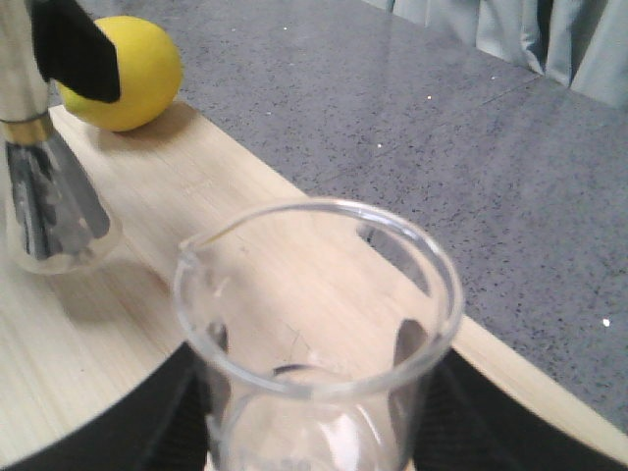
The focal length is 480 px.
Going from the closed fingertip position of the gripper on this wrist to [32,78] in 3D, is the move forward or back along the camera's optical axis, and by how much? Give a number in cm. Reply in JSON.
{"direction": "forward", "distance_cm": 2.6}

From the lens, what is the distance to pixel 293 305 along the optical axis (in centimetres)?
11.3

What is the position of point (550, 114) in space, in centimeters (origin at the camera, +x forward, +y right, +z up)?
(42.1, 20.3, 9.6)

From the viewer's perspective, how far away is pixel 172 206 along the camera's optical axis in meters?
0.265

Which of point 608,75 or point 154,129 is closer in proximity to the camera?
point 154,129

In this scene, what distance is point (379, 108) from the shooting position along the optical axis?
40.6cm

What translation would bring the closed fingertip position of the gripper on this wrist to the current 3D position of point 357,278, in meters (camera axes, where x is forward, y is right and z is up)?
(0.001, 0.009, 0.019)

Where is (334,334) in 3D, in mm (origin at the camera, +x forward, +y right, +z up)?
(110, 4, -25)

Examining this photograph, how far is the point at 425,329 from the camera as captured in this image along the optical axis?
0.360 feet

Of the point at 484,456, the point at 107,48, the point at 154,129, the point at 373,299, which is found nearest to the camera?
the point at 484,456

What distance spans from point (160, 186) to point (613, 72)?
40.4 cm

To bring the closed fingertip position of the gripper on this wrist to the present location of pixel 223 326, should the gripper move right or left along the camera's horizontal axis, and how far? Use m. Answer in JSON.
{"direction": "left", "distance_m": 0.020}

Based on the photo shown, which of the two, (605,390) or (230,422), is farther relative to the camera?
(605,390)

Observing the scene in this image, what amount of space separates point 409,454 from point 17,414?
5.81 inches

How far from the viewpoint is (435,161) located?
35.2 cm

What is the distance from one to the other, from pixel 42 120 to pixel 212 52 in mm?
332

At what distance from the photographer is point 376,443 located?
0.087 m

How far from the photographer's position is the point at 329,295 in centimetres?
11.5

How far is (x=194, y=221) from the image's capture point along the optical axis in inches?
10.16

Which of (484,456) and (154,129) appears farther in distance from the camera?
(154,129)

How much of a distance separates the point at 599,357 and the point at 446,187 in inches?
5.47

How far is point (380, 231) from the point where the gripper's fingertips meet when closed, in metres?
0.036

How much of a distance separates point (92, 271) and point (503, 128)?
0.326 metres

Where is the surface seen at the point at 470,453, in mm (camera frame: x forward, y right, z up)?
(74, 23, -35)

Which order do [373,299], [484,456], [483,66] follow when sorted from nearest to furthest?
[484,456]
[373,299]
[483,66]

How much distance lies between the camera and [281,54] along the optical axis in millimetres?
473

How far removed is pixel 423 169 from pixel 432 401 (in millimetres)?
267
